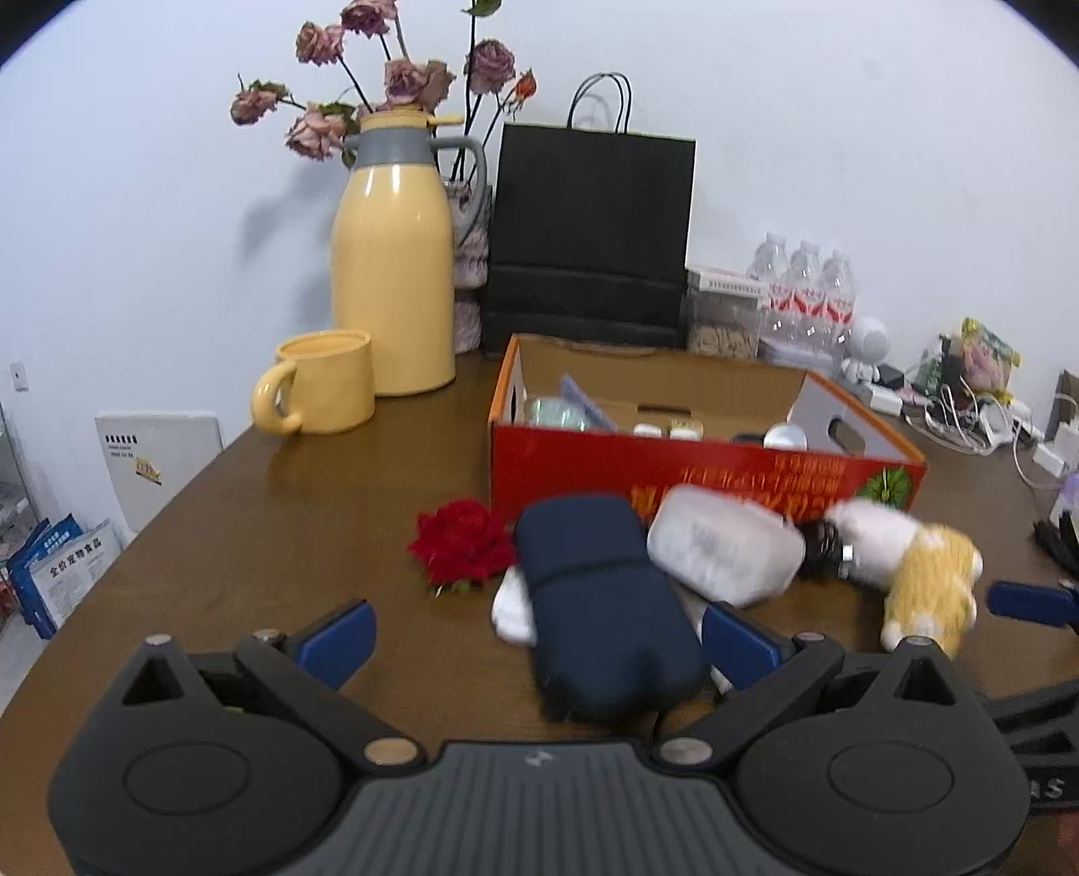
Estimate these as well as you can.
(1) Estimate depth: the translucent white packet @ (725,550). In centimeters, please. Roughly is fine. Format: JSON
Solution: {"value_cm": 22}
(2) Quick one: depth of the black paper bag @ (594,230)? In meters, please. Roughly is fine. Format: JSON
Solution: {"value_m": 0.58}
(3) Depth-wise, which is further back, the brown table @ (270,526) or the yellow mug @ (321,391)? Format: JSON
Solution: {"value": "yellow mug"}
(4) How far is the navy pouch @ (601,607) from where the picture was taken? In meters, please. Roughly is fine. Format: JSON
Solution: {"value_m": 0.22}
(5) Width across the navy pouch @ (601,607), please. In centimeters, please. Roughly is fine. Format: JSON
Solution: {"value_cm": 7}
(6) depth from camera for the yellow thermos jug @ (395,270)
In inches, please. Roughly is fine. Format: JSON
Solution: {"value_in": 18}
